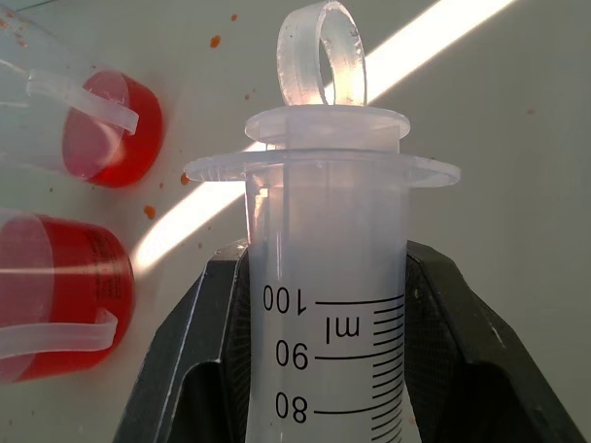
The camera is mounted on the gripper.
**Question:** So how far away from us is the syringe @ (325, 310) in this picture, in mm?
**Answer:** Approximately 73 mm.

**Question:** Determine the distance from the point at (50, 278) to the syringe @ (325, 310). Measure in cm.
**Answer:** Best guess: 15.9 cm.

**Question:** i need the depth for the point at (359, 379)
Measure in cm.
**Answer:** 7.4 cm, roughly.

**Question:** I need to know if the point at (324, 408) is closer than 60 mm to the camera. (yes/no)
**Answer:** No

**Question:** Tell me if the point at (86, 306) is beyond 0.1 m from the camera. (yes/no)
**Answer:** Yes

